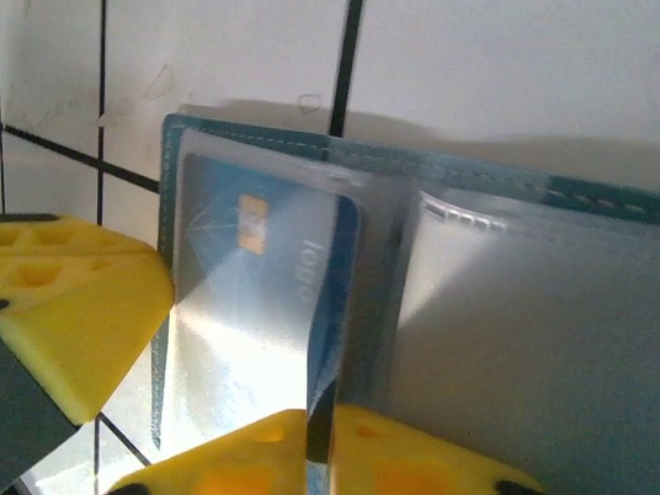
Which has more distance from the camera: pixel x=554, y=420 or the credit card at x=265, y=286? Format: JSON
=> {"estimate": "credit card at x=265, y=286"}
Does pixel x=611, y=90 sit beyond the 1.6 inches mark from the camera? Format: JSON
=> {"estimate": true}
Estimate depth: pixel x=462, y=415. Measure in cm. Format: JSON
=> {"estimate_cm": 8.1}
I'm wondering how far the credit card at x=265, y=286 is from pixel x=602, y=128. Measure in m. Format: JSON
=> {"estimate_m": 0.068}
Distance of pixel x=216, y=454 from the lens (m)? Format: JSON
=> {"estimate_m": 0.071}
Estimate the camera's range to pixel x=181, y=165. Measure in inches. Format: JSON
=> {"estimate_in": 4.8}
